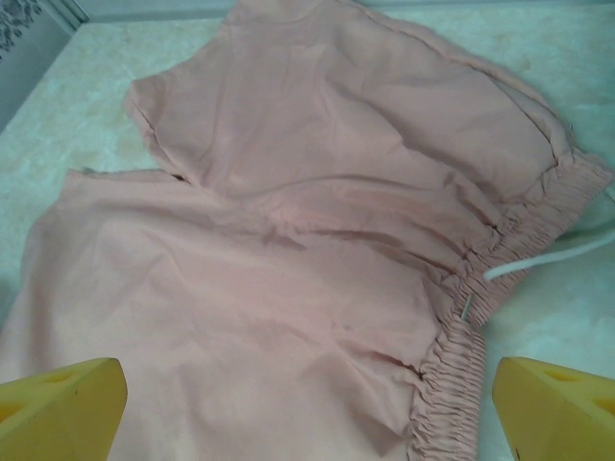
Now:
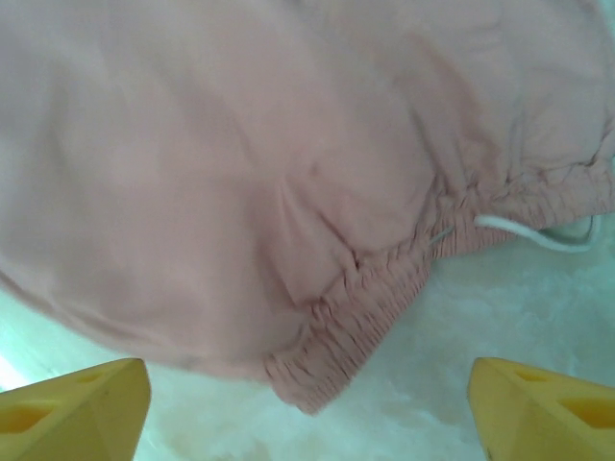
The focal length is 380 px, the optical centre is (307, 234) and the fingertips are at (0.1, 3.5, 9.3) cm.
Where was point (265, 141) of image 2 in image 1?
[309, 327]
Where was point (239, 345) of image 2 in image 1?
out of view
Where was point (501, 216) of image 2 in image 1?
[507, 259]
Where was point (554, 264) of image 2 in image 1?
[594, 261]
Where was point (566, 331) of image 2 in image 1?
out of view
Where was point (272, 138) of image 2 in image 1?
[312, 322]
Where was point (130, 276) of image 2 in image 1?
out of view
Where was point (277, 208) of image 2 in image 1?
[348, 366]
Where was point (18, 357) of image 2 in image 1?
out of view
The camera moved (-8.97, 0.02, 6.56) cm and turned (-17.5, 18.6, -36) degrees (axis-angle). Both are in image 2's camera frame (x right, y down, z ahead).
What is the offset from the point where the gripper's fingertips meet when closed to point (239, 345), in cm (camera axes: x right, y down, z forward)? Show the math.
Same point in image 1: out of view, so can't triangulate
Depth ~ 21.9 cm
Right of the camera = (x - centre x) * depth / focal length = (239 - 307) * 21.9 / 380 = -3.9 cm
Down from the camera = (y - centre y) * depth / focal length = (345 - 234) * 21.9 / 380 = 6.4 cm
Offset = (right, down, depth) - fingertips = (-3.9, 6.4, 21.9) - (0.1, 3.5, 9.3) = (-4.0, 2.9, 12.6) cm
Between the fingers? no
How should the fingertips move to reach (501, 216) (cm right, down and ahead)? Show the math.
Same point in image 1: (507, 259)
Lens distortion: small
With the camera's turn undone = (507, 259) rotated by (17.5, -18.6, 36) degrees = (361, 218)
Disparity in x = 361 - 501 = -140 px
Pixels from centre = 361 - 307 = 54 px
Depth = (focal length * move right - pixels from centre * move ahead) / disparity = (380 * (-8.97) - 54 * 6.56) / (-140) = (-3408.6 - 354.24) / (-140) = -3762.84 / (-140) = 26.9 cm
Right of the camera = (x - centre x) * depth / focal length = (501 - 307) * 26.9 / 380 = 13.7 cm
Down from the camera = (y - centre y) * depth / focal length = (216 - 234) * 26.9 / 380 = -1.3 cm
Offset = (right, down, depth) - fingertips = (13.7, -1.3, 26.9) - (0.1, 3.5, 9.3) = (13.6, -4.8, 17.6) cm
Between the fingers? no
